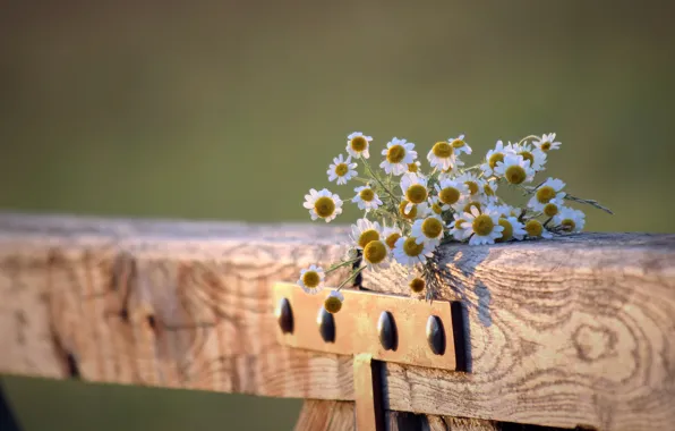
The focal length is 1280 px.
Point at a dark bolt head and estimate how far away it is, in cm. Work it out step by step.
Position in the image: (387, 331)
Opposite edges: (384, 311), (391, 349)
Apparent size = sqrt((391 - 384)^2 + (349 - 311)^2) = 39 px
Actual size ≈ 2.1 cm
Depth = focal length * actual size / apparent size = 1280 * 2.1 / 39 = 68.9 cm
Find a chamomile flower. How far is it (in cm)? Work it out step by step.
Position in the image: (412, 251)
Opposite edges: (394, 251), (435, 248)
Apparent size = sqrt((435 - 394)^2 + (251 - 248)^2) = 41 px
Actual size ≈ 2.0 cm
Depth = focal length * actual size / apparent size = 1280 * 2.0 / 41 = 62.4 cm
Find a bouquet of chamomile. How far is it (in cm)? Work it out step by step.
Position in the image: (438, 204)
Opposite edges: (312, 218), (597, 202)
Apparent size = sqrt((597 - 312)^2 + (218 - 202)^2) = 285 px
Actual size ≈ 14.9 cm
Depth = focal length * actual size / apparent size = 1280 * 14.9 / 285 = 66.9 cm
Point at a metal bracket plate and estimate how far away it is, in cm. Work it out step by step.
Position in the image: (366, 326)
Opposite edges: (278, 312), (452, 339)
Apparent size = sqrt((452 - 278)^2 + (339 - 312)^2) = 176 px
Actual size ≈ 9.4 cm
Depth = focal length * actual size / apparent size = 1280 * 9.4 / 176 = 68.4 cm
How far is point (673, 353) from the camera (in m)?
0.58
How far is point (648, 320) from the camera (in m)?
0.58
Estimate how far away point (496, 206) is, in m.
0.67
